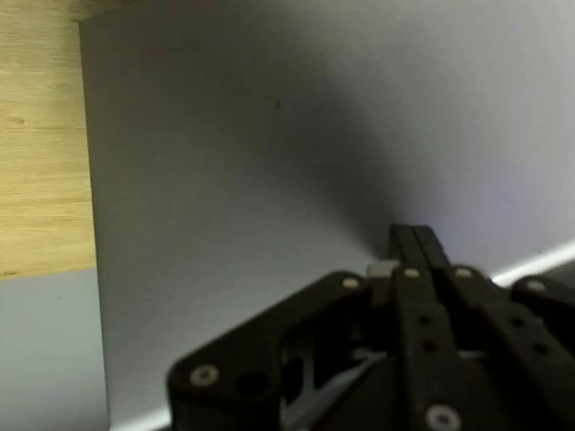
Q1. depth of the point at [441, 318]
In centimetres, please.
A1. 9.6 cm

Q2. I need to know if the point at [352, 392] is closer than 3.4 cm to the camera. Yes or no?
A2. no

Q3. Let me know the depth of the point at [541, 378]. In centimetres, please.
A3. 7.5 cm

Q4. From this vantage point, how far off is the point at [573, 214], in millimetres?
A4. 170 mm

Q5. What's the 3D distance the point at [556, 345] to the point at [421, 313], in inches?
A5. 1.1 in

